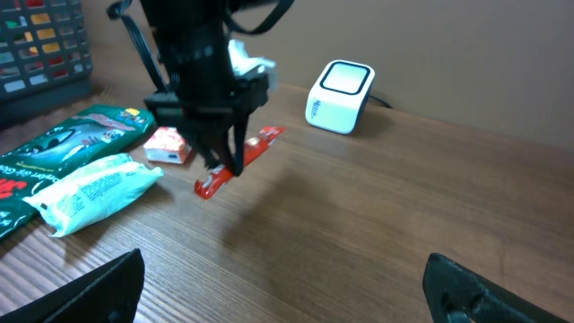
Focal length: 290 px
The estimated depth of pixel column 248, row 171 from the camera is 16 inches.
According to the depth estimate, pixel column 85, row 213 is 11 inches from the camera.
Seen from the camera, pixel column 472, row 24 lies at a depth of 19 inches.
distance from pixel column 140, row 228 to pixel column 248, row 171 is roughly 6 inches
